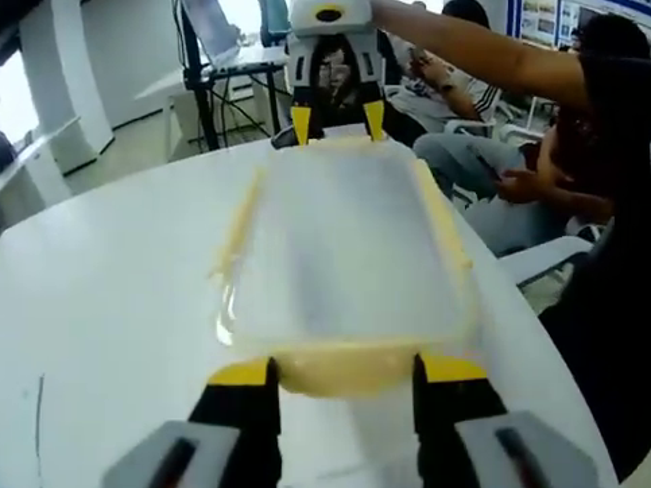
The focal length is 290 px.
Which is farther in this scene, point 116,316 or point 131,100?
point 131,100

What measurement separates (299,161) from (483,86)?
1.05 meters

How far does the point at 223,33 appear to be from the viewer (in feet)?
1.82

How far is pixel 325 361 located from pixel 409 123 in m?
1.16

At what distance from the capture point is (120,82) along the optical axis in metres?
3.09

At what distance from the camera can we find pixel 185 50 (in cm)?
47.6

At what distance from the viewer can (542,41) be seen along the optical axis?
2.92 meters

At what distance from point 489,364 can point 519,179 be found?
53.6cm

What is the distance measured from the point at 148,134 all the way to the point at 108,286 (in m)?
3.69

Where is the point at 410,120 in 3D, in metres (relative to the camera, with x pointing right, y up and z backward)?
(0.350, 0.510, -1.062)

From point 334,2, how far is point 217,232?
0.947 ft

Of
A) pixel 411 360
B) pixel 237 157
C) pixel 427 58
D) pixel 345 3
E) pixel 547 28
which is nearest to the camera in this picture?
pixel 411 360

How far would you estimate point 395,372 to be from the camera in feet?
0.37

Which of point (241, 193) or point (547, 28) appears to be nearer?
point (241, 193)

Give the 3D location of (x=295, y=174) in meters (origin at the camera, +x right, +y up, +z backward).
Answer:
(-0.027, 0.062, -0.250)

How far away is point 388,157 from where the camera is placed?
0.825ft

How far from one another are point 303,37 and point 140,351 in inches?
14.05

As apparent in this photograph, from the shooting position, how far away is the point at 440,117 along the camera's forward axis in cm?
100.6

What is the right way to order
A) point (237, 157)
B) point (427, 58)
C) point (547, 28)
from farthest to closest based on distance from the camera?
point (547, 28)
point (427, 58)
point (237, 157)

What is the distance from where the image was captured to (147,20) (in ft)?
8.56

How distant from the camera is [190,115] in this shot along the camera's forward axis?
204.7 centimetres

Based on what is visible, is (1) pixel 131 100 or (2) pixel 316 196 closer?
(2) pixel 316 196

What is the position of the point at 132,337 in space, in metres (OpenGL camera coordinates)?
(-0.204, -0.102, -0.238)
